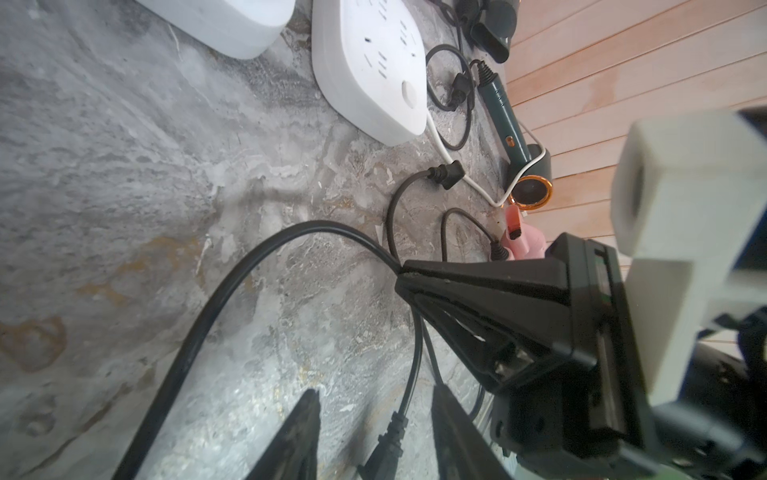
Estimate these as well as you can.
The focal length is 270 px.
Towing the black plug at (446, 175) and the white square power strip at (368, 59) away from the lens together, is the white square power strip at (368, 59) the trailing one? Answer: yes
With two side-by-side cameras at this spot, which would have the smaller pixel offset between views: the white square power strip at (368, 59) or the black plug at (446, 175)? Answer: the black plug
